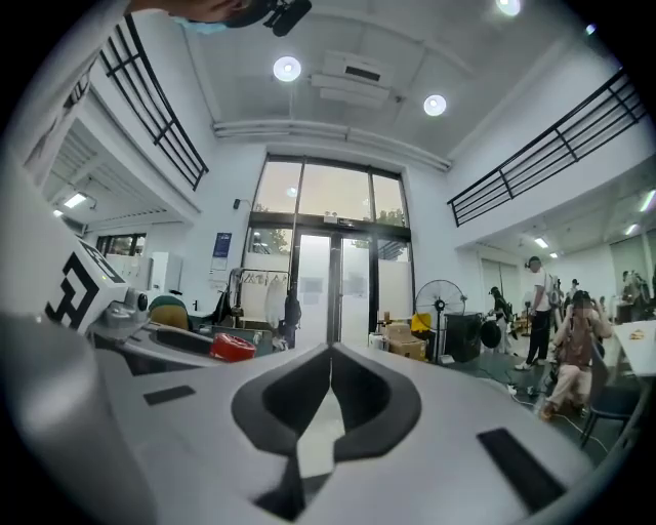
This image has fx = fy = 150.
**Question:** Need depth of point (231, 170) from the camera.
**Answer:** Point (231, 170) has a depth from the camera of 2.723m.

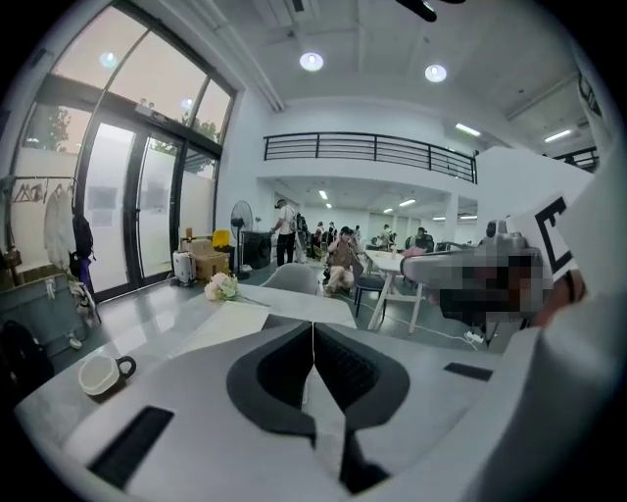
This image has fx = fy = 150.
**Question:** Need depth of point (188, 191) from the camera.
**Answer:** Point (188, 191) has a depth from the camera of 2.193m.

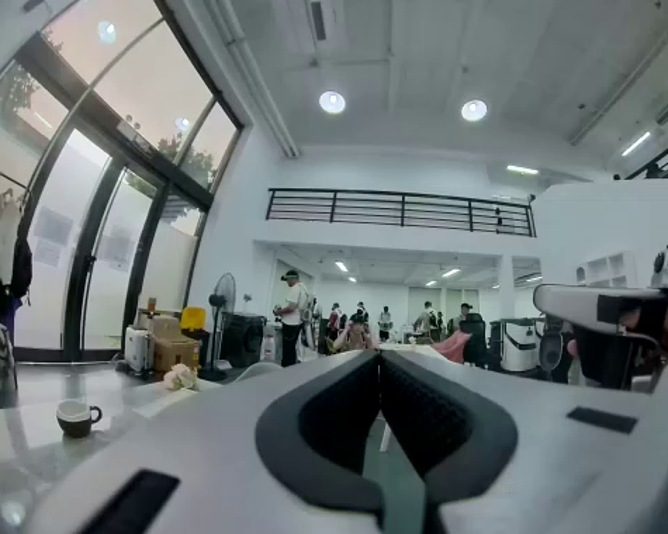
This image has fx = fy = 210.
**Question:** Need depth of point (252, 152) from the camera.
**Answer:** Point (252, 152) has a depth from the camera of 4.085m.

